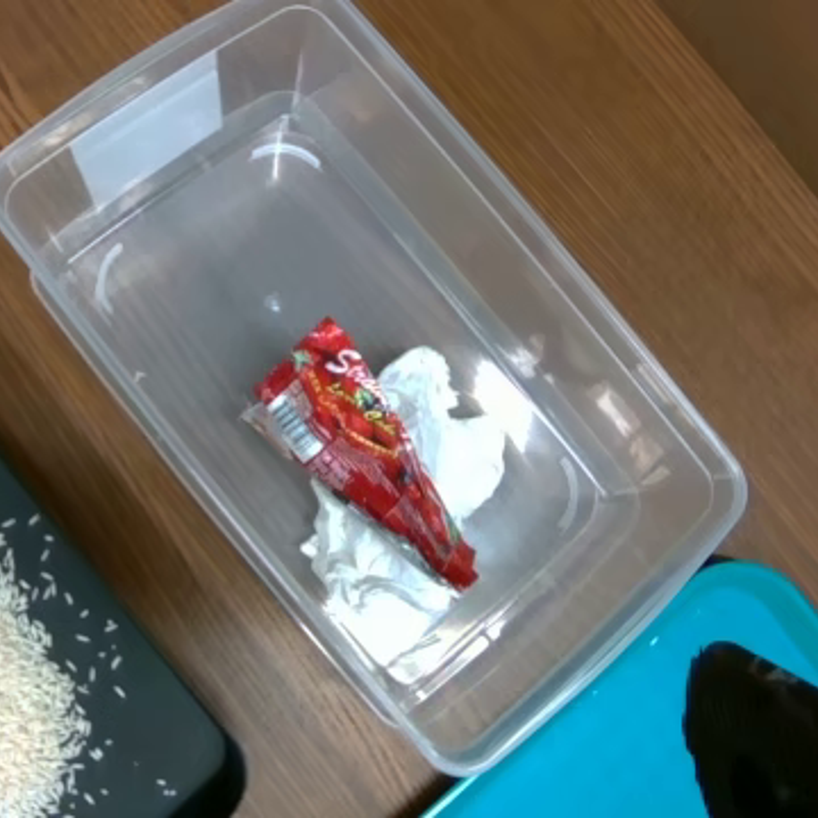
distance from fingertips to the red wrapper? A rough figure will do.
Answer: It measures 24 centimetres.
